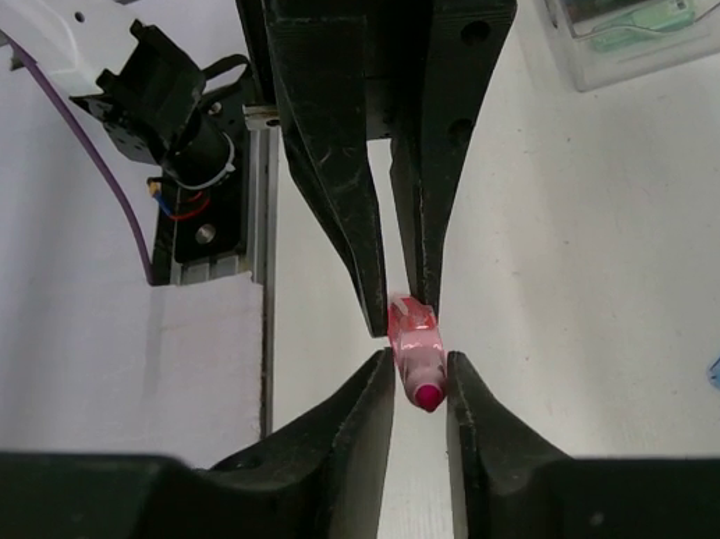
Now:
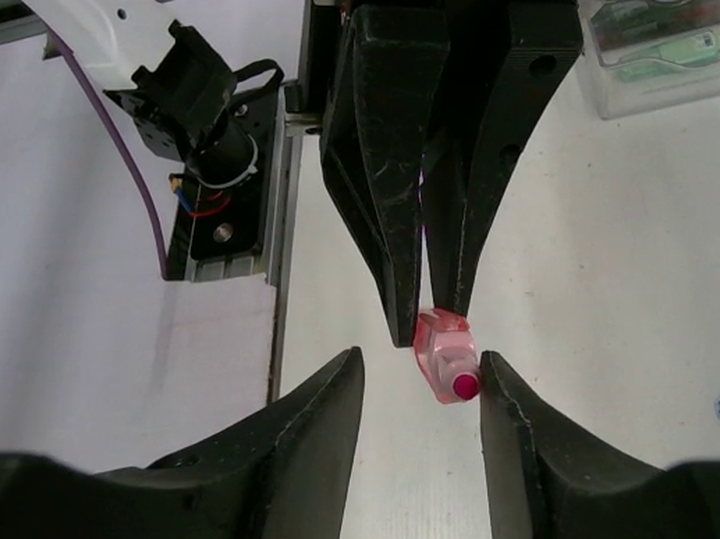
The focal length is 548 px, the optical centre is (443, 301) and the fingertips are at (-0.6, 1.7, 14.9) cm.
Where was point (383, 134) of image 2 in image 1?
[320, 119]
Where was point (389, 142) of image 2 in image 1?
[327, 127]
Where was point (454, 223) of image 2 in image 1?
[413, 206]
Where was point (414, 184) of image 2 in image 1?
[363, 169]
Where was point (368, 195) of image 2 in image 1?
[320, 184]
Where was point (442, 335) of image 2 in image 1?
[408, 334]
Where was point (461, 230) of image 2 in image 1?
[420, 213]
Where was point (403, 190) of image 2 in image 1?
[352, 175]
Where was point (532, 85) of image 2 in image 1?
[469, 54]
